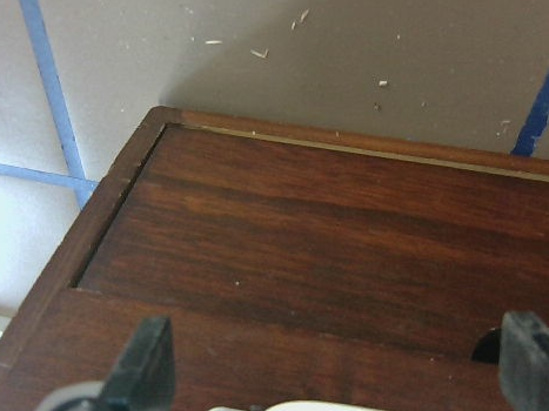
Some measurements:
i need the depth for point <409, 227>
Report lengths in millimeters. 223 millimeters
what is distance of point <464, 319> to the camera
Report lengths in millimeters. 193 millimeters
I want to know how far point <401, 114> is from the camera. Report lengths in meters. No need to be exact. 0.25 meters
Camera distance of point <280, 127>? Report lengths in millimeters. 266 millimeters
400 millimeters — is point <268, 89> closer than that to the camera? Yes
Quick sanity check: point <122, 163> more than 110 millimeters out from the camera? Yes
